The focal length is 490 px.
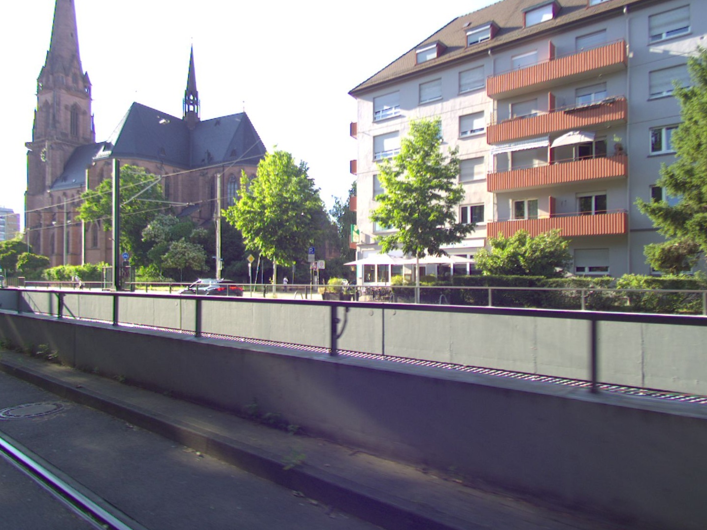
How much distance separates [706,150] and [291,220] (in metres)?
20.8

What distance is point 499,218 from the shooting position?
30823mm

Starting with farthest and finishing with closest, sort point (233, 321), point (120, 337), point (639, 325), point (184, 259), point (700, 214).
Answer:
1. point (184, 259)
2. point (120, 337)
3. point (700, 214)
4. point (233, 321)
5. point (639, 325)

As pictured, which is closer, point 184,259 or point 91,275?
point 184,259

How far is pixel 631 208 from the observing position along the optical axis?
1040 inches

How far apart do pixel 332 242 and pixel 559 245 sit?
48290mm

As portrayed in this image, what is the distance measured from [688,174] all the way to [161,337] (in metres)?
22.6

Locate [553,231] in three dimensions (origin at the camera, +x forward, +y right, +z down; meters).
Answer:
(27.82, 11.06, -1.81)

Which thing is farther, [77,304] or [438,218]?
[77,304]

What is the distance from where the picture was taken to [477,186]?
31712 millimetres

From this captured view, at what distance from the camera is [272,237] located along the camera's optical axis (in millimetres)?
28781

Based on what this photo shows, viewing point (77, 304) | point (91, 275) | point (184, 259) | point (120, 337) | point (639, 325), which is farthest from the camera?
point (91, 275)

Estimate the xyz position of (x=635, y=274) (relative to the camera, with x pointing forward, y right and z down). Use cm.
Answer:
(2143, 1195, 38)

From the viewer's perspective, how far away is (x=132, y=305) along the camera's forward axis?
2194 cm

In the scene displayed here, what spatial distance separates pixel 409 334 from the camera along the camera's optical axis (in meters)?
12.7

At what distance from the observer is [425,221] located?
70.9ft

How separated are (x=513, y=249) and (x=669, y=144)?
9.58m

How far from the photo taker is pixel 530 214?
1184 inches

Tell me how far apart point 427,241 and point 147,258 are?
5626 cm

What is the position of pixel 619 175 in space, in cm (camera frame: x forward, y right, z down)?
(2658, 1394, -458)

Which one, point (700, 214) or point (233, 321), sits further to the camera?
point (700, 214)

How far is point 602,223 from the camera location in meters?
26.3

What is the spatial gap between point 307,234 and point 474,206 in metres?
13.7
